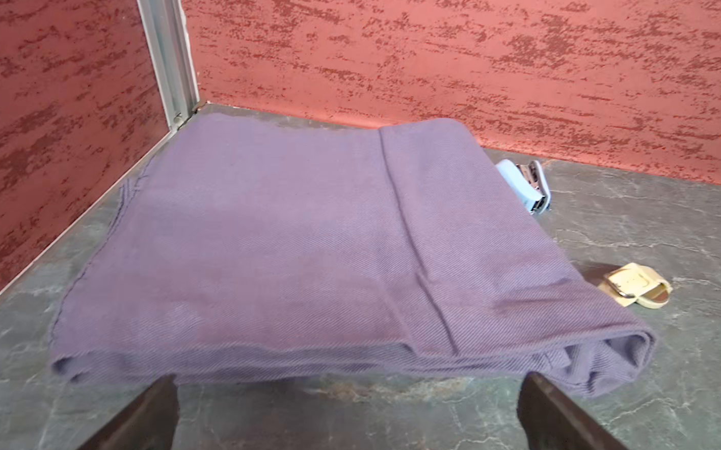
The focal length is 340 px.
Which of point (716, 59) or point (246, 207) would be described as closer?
point (246, 207)

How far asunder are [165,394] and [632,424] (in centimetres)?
25.8

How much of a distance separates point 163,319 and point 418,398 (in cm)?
15.1

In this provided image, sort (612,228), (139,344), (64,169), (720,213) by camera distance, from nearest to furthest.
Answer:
(139,344) < (64,169) < (612,228) < (720,213)

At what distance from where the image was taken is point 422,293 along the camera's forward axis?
24.0cm

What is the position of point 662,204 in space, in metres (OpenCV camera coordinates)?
(0.325, -0.022, 0.382)

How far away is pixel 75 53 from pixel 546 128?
0.519m

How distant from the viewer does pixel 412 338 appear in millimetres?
207

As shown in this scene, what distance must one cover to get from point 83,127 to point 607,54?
55.2cm

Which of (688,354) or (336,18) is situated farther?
(336,18)

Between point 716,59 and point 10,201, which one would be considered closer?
point 10,201

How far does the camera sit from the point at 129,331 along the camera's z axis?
173 millimetres

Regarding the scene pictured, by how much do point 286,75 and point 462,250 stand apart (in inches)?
12.08

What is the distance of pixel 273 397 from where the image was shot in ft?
0.673

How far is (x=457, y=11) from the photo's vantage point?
360mm

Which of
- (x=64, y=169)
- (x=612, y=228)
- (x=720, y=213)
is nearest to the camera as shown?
(x=64, y=169)

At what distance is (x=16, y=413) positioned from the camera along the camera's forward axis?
0.601 feet

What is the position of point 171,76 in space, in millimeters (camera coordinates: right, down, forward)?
(-241, -178, 417)

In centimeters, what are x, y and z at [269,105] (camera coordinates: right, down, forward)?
(-12.6, -15.5, 46.0)

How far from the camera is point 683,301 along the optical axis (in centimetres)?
29.1

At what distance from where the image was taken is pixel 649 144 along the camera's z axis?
0.433 m

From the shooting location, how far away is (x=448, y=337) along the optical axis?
0.704ft

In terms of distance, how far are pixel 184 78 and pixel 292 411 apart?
40.5 centimetres
